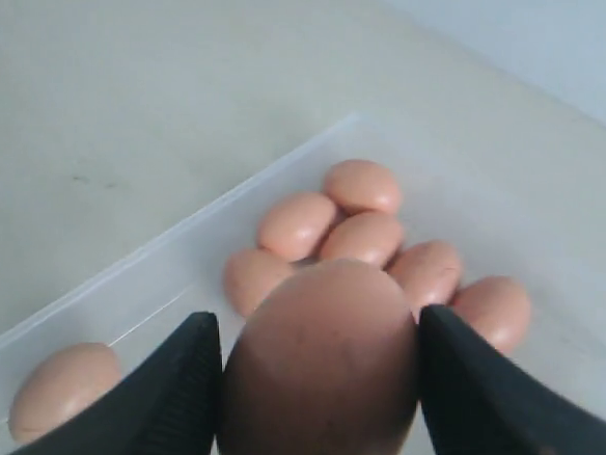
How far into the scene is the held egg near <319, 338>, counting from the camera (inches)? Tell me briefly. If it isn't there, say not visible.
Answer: 3.9 in, roughly.
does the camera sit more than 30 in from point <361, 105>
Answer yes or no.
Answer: no
